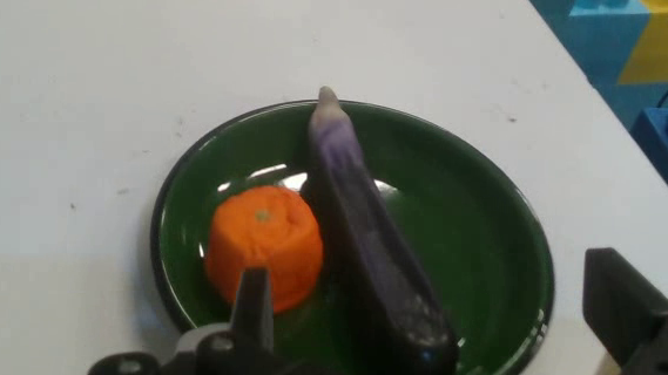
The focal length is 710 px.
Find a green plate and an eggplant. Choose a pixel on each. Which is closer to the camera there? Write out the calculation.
Green plate: at (473, 229), depth ≈ 43.9 cm
Eggplant: at (398, 311), depth ≈ 35.5 cm
Compare the depths: 35.5 < 43.9
Answer: eggplant
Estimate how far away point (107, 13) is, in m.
0.569
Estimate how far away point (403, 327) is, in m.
0.348
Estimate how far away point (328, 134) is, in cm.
43.6
